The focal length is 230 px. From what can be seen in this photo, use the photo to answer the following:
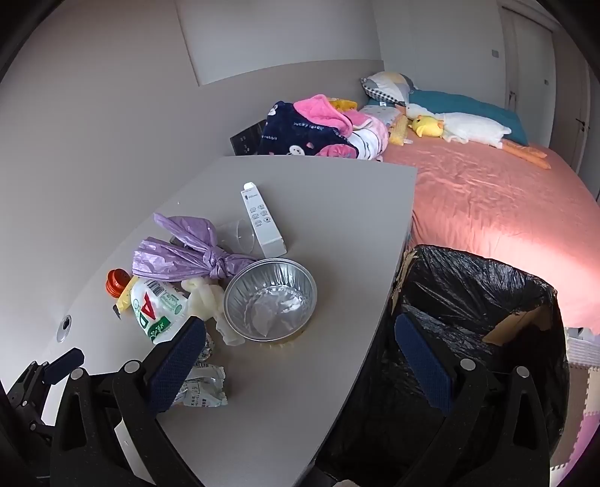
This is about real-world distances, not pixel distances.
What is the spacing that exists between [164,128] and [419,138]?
1.310 meters

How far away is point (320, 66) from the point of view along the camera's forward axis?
2.817ft

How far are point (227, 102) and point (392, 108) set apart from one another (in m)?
1.301

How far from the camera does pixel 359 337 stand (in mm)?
188

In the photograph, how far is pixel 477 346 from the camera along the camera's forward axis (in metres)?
0.368

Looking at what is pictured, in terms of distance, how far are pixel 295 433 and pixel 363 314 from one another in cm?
12.2

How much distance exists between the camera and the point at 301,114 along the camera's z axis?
56.6 centimetres

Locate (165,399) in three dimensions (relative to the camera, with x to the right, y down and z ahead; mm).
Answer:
(-49, 54, 61)

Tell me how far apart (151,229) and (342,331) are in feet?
1.335

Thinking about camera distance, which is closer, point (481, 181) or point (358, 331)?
point (358, 331)

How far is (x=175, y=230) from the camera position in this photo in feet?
0.760

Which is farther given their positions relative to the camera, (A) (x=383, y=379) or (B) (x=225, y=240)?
(A) (x=383, y=379)

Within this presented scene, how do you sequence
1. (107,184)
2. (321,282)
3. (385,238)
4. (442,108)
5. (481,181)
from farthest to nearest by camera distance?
1. (442,108)
2. (481,181)
3. (107,184)
4. (385,238)
5. (321,282)

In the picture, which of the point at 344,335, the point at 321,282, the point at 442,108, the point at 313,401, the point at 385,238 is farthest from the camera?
the point at 442,108

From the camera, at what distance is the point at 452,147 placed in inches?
39.23

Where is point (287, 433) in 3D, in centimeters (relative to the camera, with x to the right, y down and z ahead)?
(-1.0, 14.3, 13.9)

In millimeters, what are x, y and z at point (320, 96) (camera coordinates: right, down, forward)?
(58, -445, 550)

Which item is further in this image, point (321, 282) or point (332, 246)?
point (332, 246)

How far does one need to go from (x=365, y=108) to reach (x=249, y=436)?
5.856 feet

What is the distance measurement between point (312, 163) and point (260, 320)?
329 mm

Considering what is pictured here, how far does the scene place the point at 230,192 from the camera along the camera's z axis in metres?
0.415

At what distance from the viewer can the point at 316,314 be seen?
21.3 cm

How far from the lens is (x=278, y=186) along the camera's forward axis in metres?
0.391
